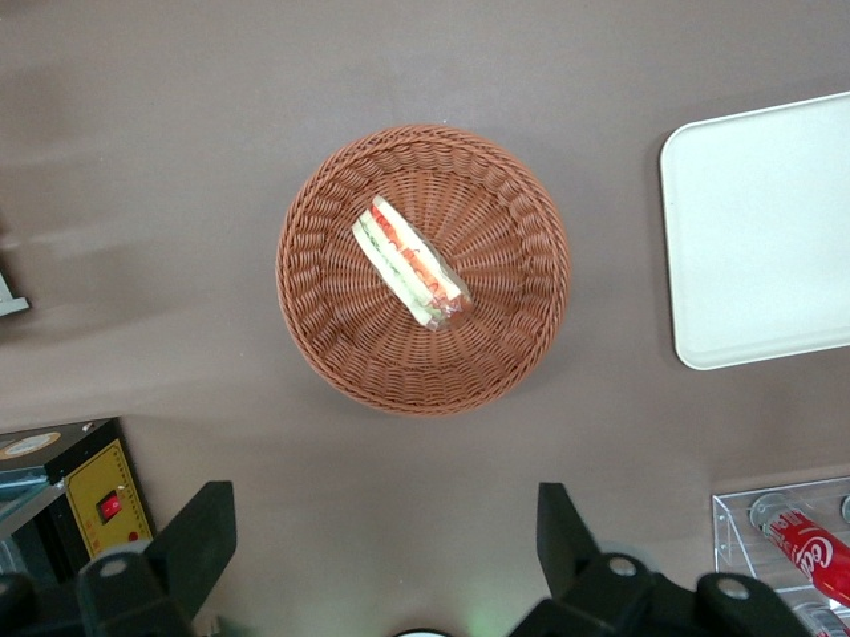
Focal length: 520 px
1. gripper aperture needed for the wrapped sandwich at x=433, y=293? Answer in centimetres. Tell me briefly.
Maybe 5.2 cm.
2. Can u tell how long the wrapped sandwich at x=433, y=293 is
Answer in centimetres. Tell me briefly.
Roughly 15.4 cm.
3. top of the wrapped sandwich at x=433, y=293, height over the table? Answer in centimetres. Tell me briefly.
Its top is 12.9 cm up.
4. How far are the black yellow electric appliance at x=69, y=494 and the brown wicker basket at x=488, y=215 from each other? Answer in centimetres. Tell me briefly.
About 51.4 cm.
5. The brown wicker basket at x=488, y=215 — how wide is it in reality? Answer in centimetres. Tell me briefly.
28.8 cm
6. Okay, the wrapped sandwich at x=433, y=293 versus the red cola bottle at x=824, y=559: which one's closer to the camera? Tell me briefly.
Looks like the wrapped sandwich.
